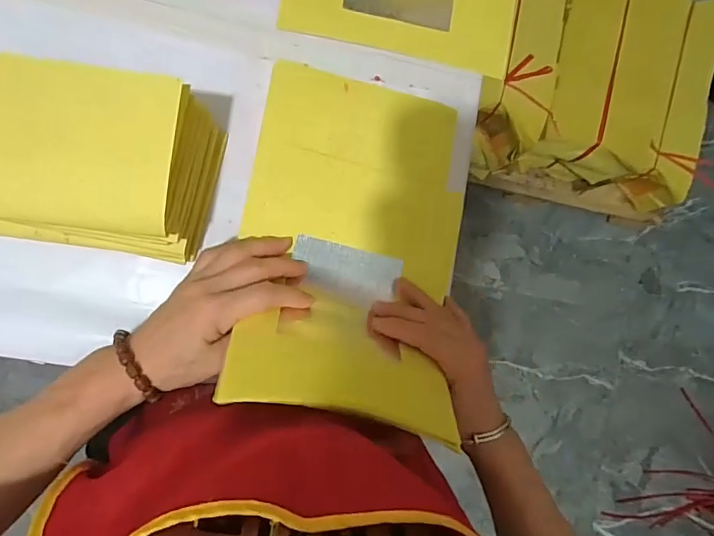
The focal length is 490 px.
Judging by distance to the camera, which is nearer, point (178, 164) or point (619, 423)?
point (178, 164)

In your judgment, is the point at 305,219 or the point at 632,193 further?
the point at 632,193

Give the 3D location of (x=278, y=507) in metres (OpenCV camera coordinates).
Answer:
(-0.032, 0.097, 0.200)

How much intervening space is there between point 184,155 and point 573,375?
1417 mm

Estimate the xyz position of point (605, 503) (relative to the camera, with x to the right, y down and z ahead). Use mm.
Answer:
(753, 712, 1486)

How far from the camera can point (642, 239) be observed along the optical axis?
149.9cm

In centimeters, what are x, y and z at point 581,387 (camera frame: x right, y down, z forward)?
(68.0, 36.2, 149.1)

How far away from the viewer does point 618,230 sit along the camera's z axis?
1.467 meters

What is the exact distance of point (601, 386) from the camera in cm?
150.2

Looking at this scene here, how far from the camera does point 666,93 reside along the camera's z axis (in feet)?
3.814

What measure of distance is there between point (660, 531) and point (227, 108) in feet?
5.848

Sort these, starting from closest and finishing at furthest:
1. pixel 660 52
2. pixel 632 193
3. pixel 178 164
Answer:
pixel 178 164 → pixel 660 52 → pixel 632 193

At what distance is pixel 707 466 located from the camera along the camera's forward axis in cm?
154.1

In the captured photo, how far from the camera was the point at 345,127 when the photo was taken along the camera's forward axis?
41.1 centimetres

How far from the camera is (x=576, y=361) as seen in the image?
147.8 cm

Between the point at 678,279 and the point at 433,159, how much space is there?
1.438 m

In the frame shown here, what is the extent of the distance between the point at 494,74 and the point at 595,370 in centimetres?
126.5

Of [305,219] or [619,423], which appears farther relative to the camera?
[619,423]

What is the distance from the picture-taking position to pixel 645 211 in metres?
1.350

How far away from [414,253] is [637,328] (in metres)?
1.363

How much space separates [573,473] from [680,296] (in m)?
0.635

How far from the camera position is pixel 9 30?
429 mm

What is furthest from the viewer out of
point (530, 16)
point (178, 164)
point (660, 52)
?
point (660, 52)
